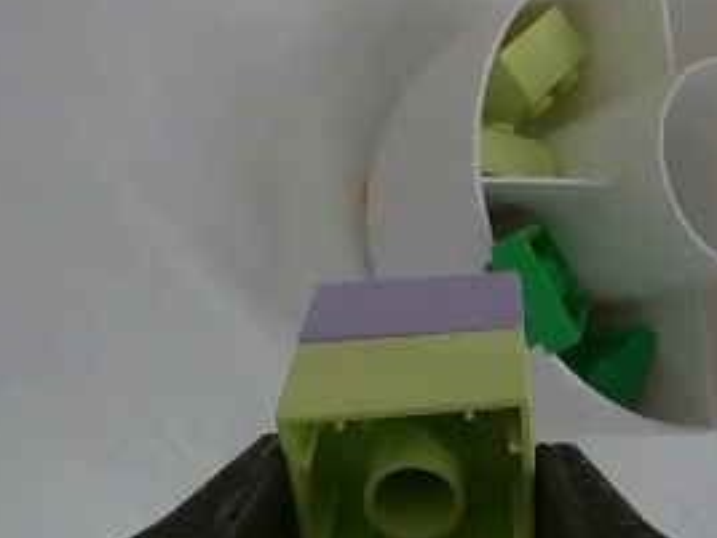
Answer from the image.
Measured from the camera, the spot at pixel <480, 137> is 11.8 inches away.
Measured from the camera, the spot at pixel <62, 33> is 13.2 inches away.
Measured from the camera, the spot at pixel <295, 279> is 13.9 inches away.
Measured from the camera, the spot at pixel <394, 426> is 5.4 inches away.
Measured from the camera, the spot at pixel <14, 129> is 12.8 inches away.
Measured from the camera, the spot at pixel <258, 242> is 13.8 inches away.
